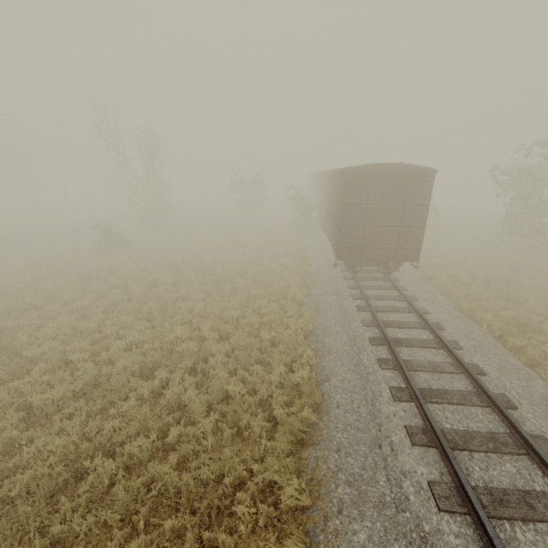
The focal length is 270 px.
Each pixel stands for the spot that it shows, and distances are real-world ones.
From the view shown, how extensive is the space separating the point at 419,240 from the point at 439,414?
7.56 metres

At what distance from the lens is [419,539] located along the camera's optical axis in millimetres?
3770

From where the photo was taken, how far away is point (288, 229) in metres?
26.6

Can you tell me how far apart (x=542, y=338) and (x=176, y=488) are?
443 inches

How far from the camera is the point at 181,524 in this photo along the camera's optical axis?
13.9 ft

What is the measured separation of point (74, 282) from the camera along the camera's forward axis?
525 inches

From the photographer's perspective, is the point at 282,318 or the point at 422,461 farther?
the point at 282,318

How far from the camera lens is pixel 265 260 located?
633 inches

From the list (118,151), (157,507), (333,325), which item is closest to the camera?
(157,507)

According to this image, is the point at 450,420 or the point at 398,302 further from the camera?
the point at 398,302

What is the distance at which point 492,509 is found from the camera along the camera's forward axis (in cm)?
400

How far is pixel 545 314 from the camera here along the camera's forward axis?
34.5 ft

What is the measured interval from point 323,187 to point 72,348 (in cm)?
1665

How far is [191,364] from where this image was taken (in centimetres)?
779

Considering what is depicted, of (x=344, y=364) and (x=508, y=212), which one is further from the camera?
(x=508, y=212)

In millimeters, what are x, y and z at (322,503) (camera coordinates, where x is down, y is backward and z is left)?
(3677, -4398, -777)

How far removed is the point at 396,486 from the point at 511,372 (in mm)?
4943

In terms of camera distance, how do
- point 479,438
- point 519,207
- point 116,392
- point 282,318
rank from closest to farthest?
point 479,438 → point 116,392 → point 282,318 → point 519,207

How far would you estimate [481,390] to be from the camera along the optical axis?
6.13 meters

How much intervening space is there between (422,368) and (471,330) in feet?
11.3

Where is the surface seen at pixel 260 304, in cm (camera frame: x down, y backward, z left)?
(122, -1104, 53)

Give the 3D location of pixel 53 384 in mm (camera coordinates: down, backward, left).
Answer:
(2856, -7113, 5724)

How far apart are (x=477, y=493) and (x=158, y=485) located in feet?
16.5
